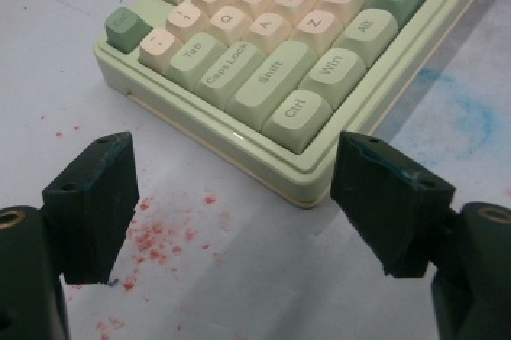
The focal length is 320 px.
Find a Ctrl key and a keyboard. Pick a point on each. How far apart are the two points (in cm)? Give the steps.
Ctrl key: pixel (294, 125), depth ≈ 11.3 cm
Keyboard: pixel (267, 74), depth ≈ 12.6 cm
Difference in the image plane ≈ 2.4 cm
Depth difference = 12.6 - 11.3 = 1.3 cm
Distance = sqrt(difference in the image plane^2 + depth difference^2) = sqrt(2.4^2 + 1.3^2) = 2.7 cm
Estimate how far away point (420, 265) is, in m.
0.077
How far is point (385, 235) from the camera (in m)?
0.082
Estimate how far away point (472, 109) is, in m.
0.127
